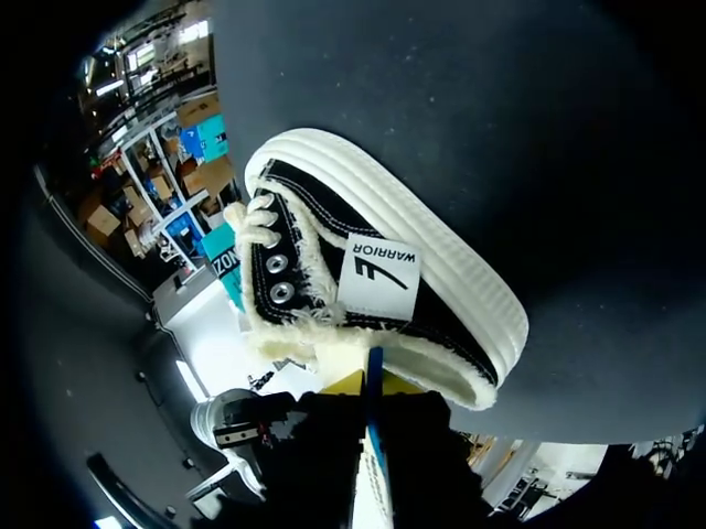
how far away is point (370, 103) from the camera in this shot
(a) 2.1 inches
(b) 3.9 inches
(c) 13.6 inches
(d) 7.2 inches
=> (b) 3.9 inches
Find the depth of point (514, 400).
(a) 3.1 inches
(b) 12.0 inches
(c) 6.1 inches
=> (c) 6.1 inches
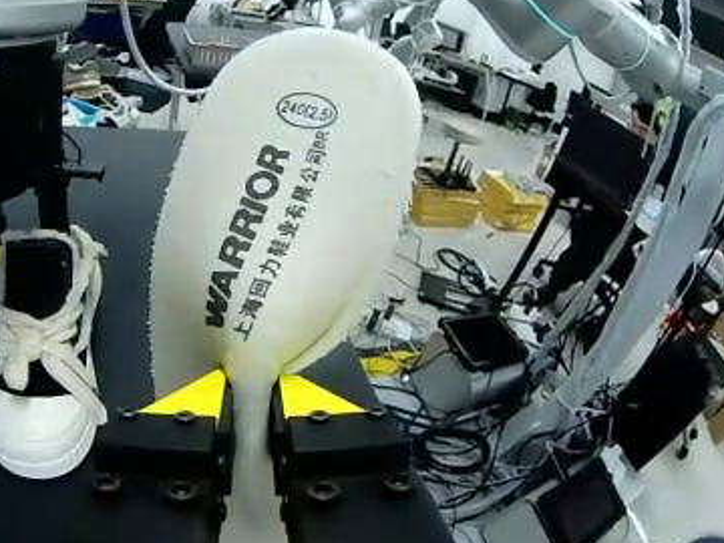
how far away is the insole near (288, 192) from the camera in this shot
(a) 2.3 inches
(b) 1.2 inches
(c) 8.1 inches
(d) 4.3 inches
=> (d) 4.3 inches
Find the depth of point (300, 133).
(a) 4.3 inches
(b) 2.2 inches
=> (a) 4.3 inches
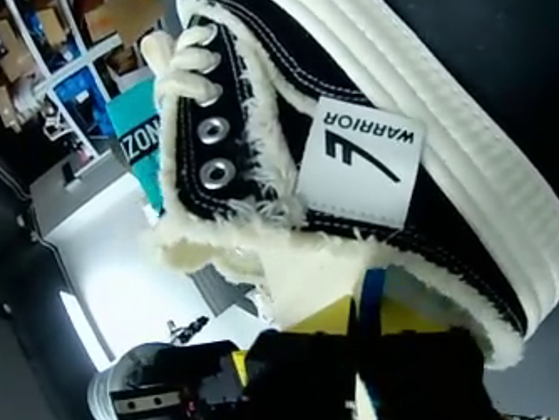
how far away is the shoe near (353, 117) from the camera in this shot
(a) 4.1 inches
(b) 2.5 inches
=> (a) 4.1 inches
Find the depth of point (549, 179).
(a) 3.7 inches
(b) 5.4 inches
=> (a) 3.7 inches
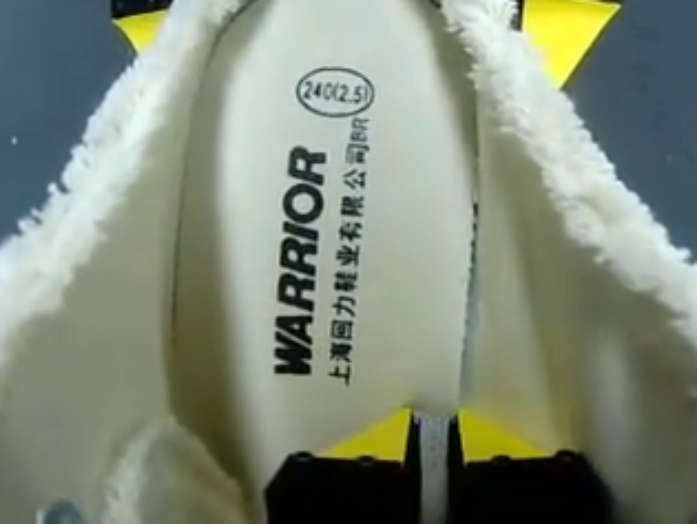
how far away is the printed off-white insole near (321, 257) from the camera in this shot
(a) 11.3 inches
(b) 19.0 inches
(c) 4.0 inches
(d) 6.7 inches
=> (c) 4.0 inches
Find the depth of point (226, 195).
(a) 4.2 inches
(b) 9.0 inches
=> (a) 4.2 inches
